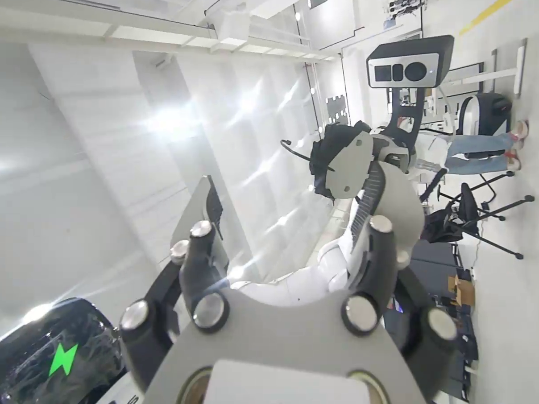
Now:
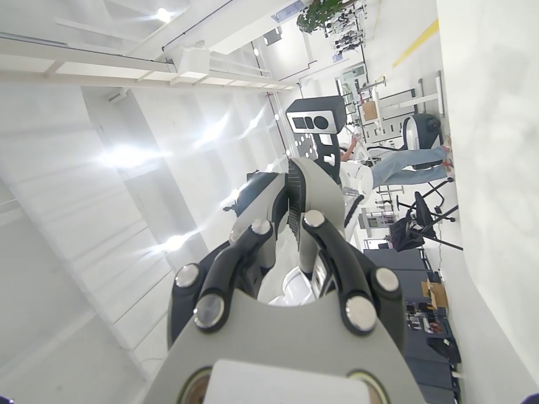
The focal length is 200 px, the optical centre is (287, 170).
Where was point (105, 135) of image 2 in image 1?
[153, 100]
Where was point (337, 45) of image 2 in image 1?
[391, 7]
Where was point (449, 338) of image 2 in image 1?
[469, 335]
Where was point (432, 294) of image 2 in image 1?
[458, 290]
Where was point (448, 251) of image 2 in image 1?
[487, 251]
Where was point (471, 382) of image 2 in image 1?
[485, 379]
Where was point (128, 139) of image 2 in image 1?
[171, 105]
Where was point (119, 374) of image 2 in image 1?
hidden
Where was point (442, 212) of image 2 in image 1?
[490, 208]
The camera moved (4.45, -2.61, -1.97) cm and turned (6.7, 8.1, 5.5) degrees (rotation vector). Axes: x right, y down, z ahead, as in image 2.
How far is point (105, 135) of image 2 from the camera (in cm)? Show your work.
In image 1: (153, 100)
Lens distortion: small
Without the rotation = (153, 100) rotated by (-6.7, -8.1, -5.5) degrees = (107, 134)
Parallax in x = 107 − 105 = 2 px, too small to triangulate
Depth by eye ≈ 377.8 cm
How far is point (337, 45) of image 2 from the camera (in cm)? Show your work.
In image 1: (391, 7)
Lens distortion: small
Without the rotation = (391, 7) rotated by (-6.7, -8.1, -5.5) degrees = (338, 43)
Parallax in y = 43 − 45 = -2 px, too small to triangulate
Depth by eye ≈ 605.6 cm
